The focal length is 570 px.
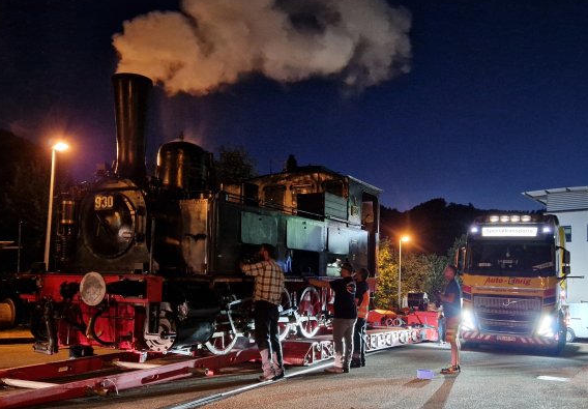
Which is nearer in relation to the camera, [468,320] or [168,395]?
[168,395]

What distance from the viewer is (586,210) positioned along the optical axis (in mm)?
28773

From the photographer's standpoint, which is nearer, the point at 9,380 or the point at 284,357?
the point at 9,380

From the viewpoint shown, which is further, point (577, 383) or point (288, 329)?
point (288, 329)

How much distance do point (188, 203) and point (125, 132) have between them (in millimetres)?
1450

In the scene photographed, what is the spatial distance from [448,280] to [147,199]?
15.3ft

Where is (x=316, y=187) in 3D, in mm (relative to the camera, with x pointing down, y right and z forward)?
(-333, 447, 11574)

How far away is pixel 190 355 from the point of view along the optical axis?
9683 millimetres

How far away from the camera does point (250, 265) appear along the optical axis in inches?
284

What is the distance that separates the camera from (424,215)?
69799 millimetres

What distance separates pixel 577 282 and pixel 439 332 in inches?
731

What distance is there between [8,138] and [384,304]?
32.5 metres

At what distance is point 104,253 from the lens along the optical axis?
8409 mm

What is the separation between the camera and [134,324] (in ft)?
24.3

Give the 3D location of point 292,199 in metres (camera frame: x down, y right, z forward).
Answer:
(-0.10, -0.04, 11.61)

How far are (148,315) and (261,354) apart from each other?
1.53 m

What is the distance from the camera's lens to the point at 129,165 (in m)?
8.42

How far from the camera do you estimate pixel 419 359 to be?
9.83 m

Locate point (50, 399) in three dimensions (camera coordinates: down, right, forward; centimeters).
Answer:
(178, -223, 511)

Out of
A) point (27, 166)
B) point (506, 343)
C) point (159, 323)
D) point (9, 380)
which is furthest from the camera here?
point (27, 166)

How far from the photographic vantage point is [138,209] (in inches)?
315

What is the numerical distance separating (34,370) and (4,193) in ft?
72.8

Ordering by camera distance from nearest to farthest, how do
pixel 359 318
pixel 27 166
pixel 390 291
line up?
pixel 359 318 → pixel 27 166 → pixel 390 291
